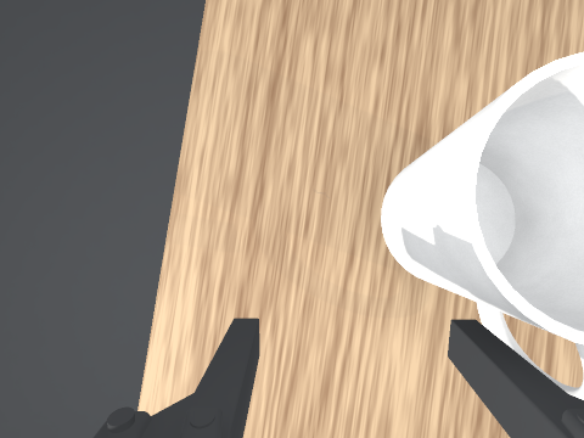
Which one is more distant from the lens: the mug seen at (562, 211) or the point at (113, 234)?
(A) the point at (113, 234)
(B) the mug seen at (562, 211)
A
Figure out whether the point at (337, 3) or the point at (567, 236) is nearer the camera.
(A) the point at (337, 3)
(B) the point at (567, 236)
B
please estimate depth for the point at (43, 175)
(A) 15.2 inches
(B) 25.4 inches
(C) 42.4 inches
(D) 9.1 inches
C
